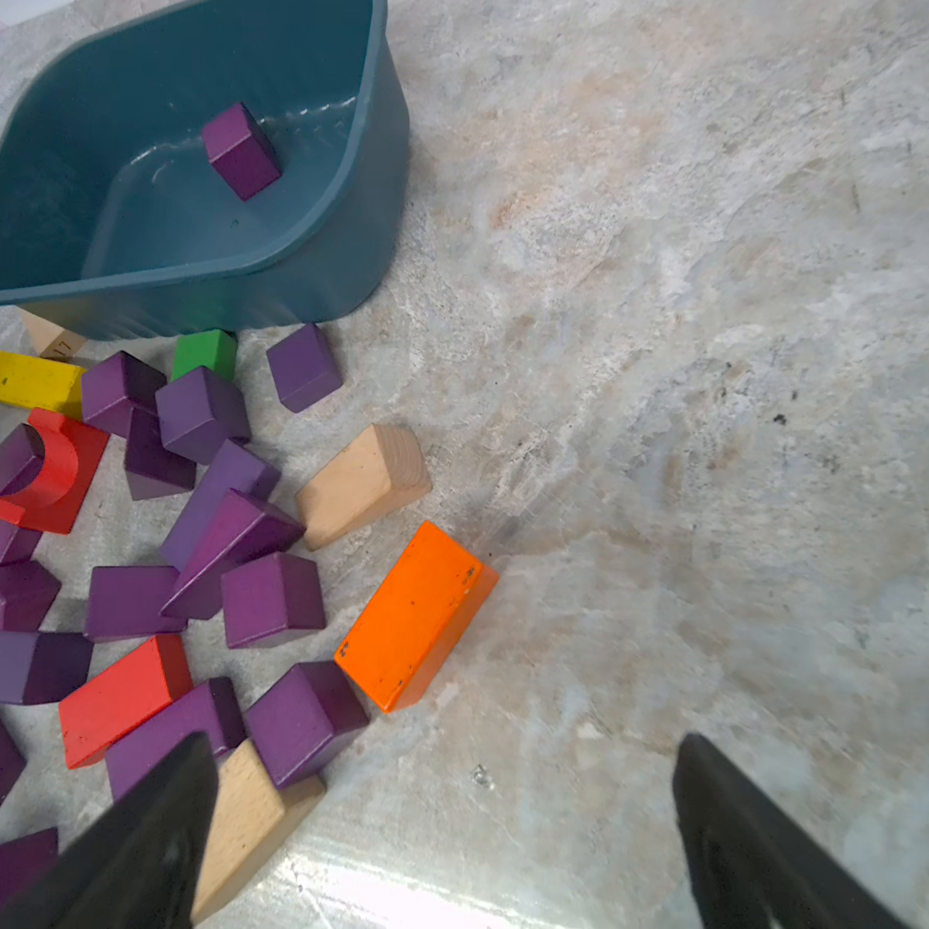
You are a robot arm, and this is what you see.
For the fingers to line up with the orange block located at x=413, y=615, the hand should shift 2 cm left.
The gripper's remaining advance to be level with the orange block located at x=413, y=615 is 10 cm.
